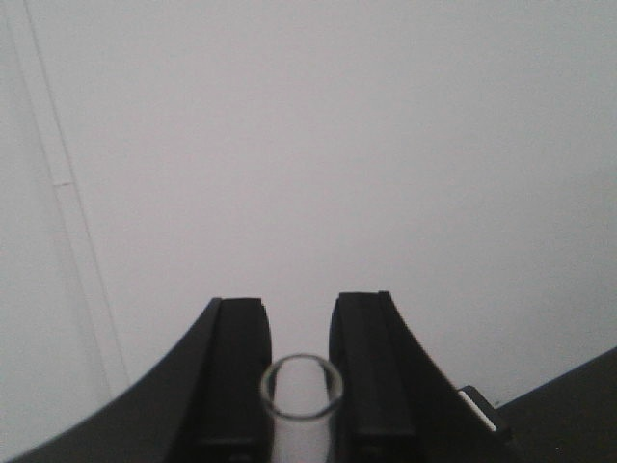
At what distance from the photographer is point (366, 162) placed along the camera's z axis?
0.836 meters

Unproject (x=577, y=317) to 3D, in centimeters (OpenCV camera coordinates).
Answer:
(59.0, 22.5, 101.4)

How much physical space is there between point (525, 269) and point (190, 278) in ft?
2.189

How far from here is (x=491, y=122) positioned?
3.086 ft

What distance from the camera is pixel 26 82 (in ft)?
2.097

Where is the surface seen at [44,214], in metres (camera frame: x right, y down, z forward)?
(-0.342, 0.004, 0.646)

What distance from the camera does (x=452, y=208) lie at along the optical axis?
0.902 metres

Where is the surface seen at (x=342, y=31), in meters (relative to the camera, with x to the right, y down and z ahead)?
(0.076, -0.309, 0.819)

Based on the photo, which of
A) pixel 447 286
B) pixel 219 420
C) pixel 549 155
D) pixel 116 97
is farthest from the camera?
pixel 549 155

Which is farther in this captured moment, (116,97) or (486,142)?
(486,142)

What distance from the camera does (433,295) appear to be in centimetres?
88.0

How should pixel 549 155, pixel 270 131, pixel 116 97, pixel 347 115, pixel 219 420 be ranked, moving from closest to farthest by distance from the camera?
pixel 219 420, pixel 116 97, pixel 270 131, pixel 347 115, pixel 549 155

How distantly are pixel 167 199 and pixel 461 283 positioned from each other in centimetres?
56.2

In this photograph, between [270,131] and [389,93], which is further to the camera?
[389,93]

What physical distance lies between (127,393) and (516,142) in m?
1.014

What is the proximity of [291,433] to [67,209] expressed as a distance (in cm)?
65.8

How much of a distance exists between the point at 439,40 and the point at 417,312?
50.4cm

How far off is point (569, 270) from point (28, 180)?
39.89 inches

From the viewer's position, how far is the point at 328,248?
80.6 cm

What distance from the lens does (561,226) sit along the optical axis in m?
1.003

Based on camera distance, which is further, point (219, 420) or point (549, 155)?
point (549, 155)

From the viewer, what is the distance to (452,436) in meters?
0.069

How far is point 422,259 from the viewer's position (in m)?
0.874
